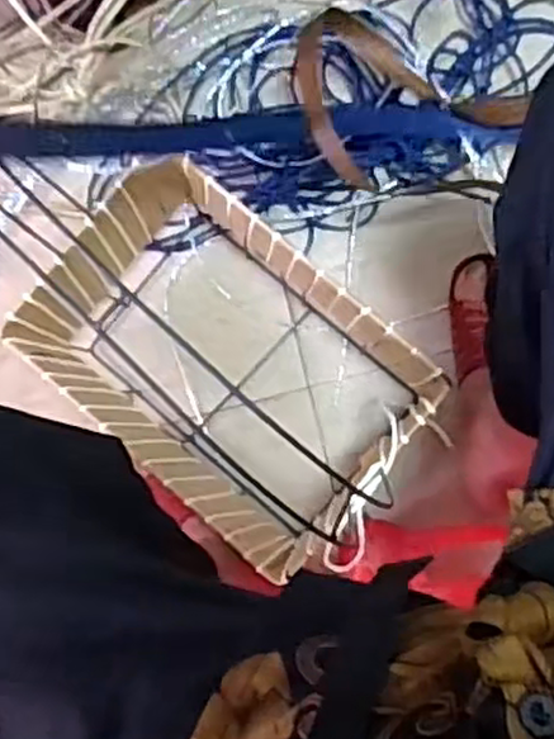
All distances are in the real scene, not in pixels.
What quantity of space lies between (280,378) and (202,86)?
1.005 feet

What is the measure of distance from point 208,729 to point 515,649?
0.189 m

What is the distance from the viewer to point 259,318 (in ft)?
2.981

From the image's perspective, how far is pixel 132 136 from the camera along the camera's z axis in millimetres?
922

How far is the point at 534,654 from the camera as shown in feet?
1.006

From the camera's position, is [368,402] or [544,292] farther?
[368,402]

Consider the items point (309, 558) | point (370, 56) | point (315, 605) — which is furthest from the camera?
point (370, 56)

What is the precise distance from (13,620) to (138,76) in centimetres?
61.6

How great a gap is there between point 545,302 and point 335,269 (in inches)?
16.65

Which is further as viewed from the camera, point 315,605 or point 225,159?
point 225,159

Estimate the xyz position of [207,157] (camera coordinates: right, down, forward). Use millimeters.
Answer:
(-70, -215, 917)

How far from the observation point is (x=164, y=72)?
908 mm

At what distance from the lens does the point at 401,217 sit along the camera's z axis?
2.905 feet

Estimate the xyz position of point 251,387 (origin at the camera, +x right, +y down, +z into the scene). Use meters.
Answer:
(-0.026, 0.019, 0.910)

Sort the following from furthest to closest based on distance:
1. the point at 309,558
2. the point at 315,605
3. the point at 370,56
the point at 370,56, the point at 309,558, the point at 315,605

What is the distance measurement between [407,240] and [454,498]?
26.1 cm

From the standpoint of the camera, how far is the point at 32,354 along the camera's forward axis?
0.810 meters

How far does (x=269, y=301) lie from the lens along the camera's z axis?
0.905 meters

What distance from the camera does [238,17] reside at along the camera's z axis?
89.4 centimetres

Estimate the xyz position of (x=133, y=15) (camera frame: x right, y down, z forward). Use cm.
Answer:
(-13.8, -34.2, 88.5)

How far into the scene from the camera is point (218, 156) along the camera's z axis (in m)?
0.917

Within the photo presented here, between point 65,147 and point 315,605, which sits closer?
point 315,605

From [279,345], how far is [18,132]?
0.330m
